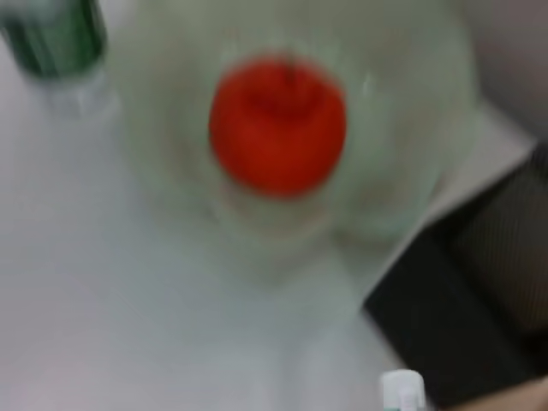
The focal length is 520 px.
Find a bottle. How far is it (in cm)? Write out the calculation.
Location: (56, 38)
Edges: (14, 57), (103, 57)
Size in pixels = 103 - 14 = 89 px
Physical size ~ 5.0 cm
Depth = focal length * physical size / size in pixels = 520 * 5.0 / 89 = 29.2 cm
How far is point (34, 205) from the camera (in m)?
0.326
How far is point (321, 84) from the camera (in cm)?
32.4
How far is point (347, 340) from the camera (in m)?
0.310
